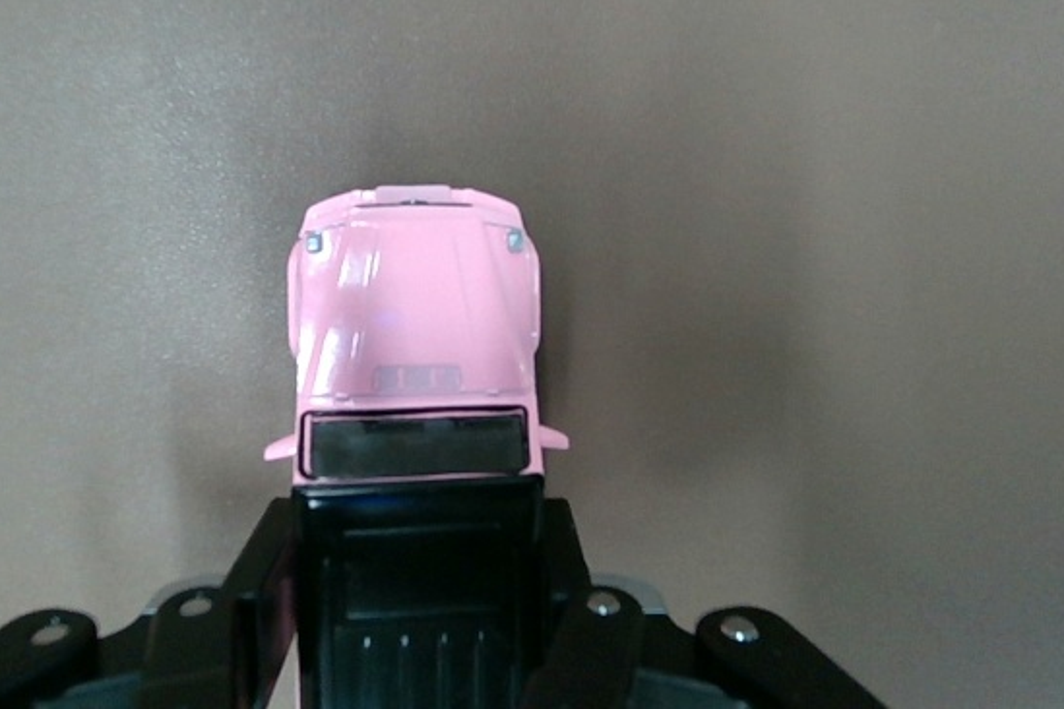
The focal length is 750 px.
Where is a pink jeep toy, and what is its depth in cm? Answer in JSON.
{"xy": [413, 281], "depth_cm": 14.6}
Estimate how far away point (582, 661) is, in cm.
9.7
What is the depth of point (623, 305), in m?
0.181
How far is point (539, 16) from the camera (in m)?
0.177
